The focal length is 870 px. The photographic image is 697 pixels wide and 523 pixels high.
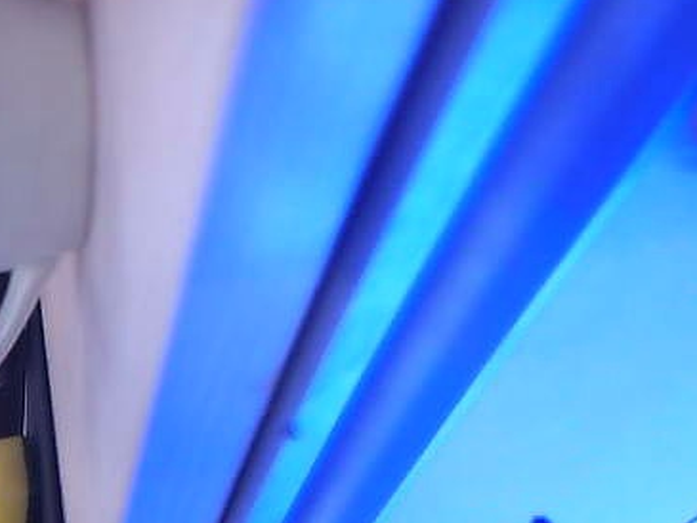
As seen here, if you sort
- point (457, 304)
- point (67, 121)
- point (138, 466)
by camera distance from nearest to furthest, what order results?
point (457, 304)
point (138, 466)
point (67, 121)

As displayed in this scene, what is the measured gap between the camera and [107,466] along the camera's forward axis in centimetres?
22.3

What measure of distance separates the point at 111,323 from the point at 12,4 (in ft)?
0.314

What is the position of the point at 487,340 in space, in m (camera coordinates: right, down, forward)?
(0.024, 0.014, 0.156)

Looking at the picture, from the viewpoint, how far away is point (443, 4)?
101 mm

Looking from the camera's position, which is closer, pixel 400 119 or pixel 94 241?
pixel 400 119

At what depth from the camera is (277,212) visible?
4.89 inches

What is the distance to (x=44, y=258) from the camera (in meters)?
0.248

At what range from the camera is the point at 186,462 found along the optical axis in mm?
180

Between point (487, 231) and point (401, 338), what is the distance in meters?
0.029

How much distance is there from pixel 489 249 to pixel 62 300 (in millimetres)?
249

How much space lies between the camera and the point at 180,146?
0.132 meters

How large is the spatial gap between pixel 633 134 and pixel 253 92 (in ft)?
0.172

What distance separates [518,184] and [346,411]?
0.064 m

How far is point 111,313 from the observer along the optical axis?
8.27 inches

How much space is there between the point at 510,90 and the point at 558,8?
12 mm

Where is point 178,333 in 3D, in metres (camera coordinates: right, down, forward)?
(-0.028, 0.012, 0.145)

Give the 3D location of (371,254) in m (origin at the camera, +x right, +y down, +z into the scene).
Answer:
(0.003, -0.001, 0.131)

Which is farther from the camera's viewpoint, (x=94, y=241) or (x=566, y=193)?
(x=94, y=241)

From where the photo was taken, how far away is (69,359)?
323 millimetres

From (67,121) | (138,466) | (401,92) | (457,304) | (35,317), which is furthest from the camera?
(35,317)

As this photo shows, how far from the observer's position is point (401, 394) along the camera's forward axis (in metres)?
0.167

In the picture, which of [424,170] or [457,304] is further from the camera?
[457,304]
